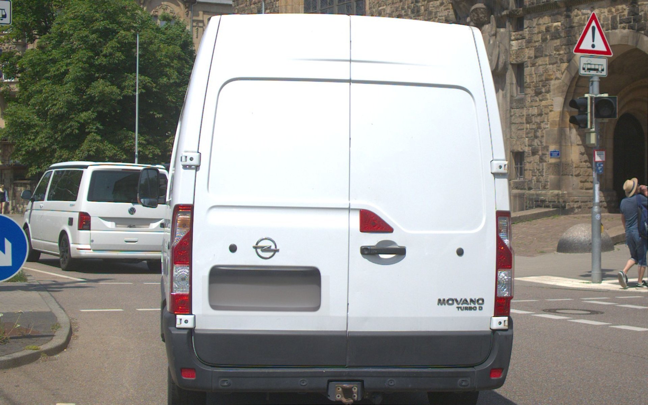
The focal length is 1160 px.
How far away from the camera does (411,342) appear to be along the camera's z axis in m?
6.33

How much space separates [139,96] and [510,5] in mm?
22551

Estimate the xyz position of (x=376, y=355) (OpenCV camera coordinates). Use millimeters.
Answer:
(295, 842, 6259)

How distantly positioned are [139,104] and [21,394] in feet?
151

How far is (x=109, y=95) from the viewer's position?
5168 cm

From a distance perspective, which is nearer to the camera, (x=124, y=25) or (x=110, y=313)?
(x=110, y=313)

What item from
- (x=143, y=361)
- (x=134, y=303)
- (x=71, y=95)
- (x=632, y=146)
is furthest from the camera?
(x=71, y=95)

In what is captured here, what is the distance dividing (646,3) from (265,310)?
88.9ft

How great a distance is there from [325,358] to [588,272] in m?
16.2

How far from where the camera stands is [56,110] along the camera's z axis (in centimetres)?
5624

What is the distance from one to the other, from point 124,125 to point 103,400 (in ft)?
152

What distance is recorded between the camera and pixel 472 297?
20.9 feet

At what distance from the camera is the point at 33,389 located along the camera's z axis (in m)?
8.32

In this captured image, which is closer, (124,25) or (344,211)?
(344,211)

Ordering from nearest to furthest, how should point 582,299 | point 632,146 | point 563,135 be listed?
1. point 582,299
2. point 563,135
3. point 632,146

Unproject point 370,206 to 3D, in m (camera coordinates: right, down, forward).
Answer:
(0.26, 0.04, 6.26)

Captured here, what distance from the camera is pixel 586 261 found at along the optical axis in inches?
942

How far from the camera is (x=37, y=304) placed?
13761 millimetres

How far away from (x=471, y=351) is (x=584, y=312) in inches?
355

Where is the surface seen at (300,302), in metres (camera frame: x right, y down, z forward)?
(-0.12, 0.57, 6.34)

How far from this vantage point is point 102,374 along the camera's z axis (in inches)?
362

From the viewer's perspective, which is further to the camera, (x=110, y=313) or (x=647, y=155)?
(x=647, y=155)

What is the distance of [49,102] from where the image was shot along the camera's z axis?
2086 inches
